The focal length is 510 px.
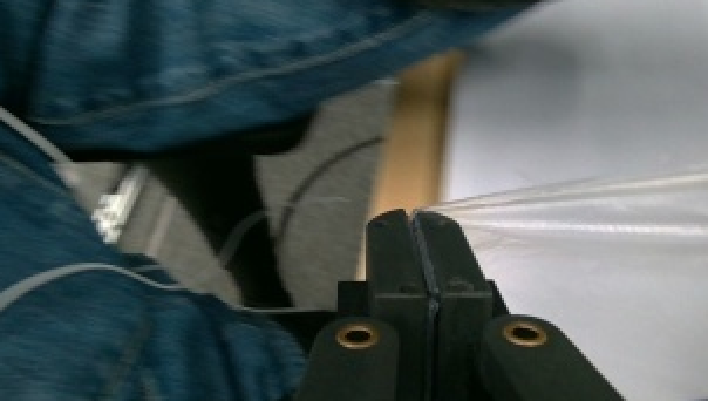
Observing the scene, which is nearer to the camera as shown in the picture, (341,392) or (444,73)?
(341,392)

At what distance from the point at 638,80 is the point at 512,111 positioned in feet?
0.19

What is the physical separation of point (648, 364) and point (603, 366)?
14 mm

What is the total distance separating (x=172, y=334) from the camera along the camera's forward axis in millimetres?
245

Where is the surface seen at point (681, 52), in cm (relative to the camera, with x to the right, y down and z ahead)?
(15.3, -6.9, 23.6)

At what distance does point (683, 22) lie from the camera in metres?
0.24

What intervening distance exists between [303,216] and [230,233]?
2.462 feet

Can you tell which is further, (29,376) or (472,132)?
(472,132)

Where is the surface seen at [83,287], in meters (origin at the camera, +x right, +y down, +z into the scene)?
(-0.117, 0.038, 0.221)

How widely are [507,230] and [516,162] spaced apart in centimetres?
3.5

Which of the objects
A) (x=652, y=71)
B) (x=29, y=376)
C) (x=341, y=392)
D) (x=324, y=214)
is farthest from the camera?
(x=324, y=214)

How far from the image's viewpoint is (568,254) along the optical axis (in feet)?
0.65

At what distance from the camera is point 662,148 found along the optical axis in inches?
8.36

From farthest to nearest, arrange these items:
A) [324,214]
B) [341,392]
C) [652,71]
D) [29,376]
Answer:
[324,214], [652,71], [29,376], [341,392]

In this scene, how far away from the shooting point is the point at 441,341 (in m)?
0.08

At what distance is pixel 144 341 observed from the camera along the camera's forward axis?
0.759 feet

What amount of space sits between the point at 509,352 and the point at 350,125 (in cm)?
119.2

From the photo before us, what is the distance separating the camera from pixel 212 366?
25.6 cm

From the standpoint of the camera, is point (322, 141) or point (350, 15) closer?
point (350, 15)

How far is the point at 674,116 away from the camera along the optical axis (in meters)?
0.22

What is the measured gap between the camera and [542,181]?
218mm

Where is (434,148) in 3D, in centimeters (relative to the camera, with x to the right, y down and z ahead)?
(4.1, -2.6, 25.5)

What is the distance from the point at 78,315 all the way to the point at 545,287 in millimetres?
189
